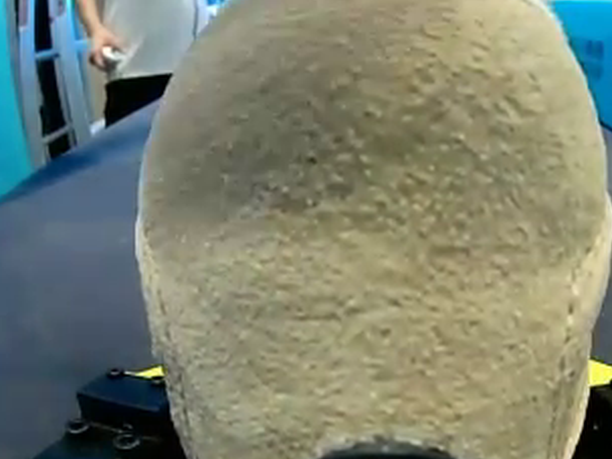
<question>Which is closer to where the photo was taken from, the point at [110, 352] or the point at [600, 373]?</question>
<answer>point at [600, 373]</answer>
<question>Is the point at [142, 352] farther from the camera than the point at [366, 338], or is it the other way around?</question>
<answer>point at [142, 352]</answer>
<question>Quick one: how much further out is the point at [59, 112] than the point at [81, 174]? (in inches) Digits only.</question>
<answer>59.3</answer>
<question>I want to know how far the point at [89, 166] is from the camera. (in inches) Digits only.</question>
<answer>16.0</answer>
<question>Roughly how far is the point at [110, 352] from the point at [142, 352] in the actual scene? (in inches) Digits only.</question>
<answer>0.6</answer>
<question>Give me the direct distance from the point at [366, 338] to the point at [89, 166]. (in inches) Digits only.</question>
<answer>17.1</answer>
